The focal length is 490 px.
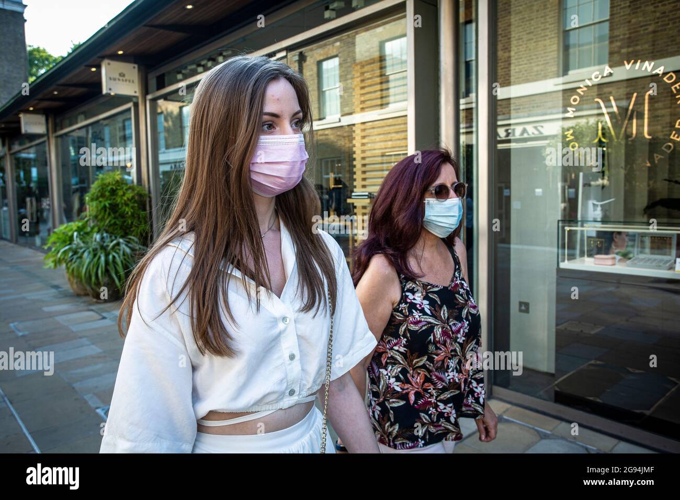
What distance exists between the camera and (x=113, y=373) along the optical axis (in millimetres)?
5023

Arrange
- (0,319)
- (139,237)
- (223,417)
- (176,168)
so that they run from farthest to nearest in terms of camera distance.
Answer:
(139,237) → (0,319) → (176,168) → (223,417)

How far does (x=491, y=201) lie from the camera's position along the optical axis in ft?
13.3

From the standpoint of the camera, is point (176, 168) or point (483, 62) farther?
point (483, 62)

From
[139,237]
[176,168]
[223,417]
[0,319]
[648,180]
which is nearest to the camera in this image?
[223,417]

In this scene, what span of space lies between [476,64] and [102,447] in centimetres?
393

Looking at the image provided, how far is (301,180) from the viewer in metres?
1.55

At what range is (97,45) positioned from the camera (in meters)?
8.02

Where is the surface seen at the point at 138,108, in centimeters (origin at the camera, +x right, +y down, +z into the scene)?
(-388, -273, 935)

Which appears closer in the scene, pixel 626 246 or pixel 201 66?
pixel 626 246

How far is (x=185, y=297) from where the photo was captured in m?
1.12

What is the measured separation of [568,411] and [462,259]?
2.26 meters

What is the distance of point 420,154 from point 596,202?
2.34 metres

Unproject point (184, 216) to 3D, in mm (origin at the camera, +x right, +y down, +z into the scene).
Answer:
(-399, -85, 1244)

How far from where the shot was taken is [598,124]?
12.5 feet

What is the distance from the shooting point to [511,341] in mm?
4266

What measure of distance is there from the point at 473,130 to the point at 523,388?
224cm

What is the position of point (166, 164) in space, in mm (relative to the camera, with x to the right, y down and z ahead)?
(-3236, -1591, 9031)

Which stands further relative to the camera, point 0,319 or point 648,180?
point 0,319

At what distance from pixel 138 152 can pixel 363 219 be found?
6143 mm

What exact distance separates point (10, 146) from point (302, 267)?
21.8 meters

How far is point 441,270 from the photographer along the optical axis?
6.88 feet

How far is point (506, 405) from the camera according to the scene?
4.10 metres
